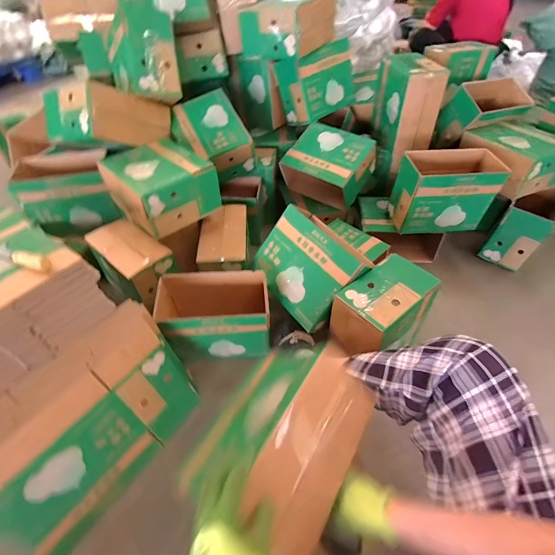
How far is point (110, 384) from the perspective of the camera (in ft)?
2.077

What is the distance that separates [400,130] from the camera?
109.5cm

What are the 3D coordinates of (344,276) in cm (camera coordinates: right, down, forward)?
(15.8, -0.2, 74.9)

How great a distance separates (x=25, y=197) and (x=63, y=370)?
0.593 metres

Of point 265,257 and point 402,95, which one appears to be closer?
point 265,257

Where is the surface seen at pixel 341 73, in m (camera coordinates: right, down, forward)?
(0.234, -0.742, 1.166)

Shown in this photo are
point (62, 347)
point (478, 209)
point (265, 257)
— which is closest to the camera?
point (62, 347)

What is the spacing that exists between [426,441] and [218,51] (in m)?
1.282

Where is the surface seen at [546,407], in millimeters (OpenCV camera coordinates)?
(750, 364, 892)

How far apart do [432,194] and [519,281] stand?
0.469 m

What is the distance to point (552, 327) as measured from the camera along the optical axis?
1025 millimetres

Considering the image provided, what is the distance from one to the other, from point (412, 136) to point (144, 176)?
88.7 cm

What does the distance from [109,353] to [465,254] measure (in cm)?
119.0

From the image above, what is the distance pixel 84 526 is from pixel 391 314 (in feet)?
2.413

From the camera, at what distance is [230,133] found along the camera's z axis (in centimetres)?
102.4

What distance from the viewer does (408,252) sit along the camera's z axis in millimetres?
1183

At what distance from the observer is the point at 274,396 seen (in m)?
0.515

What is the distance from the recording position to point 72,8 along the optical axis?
44.57 inches

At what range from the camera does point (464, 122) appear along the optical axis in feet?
3.711

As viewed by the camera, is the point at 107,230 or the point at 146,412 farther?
the point at 107,230

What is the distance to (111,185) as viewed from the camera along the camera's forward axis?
0.866m

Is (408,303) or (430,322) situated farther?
(430,322)

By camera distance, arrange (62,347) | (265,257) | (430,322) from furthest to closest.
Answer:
(430,322) → (265,257) → (62,347)
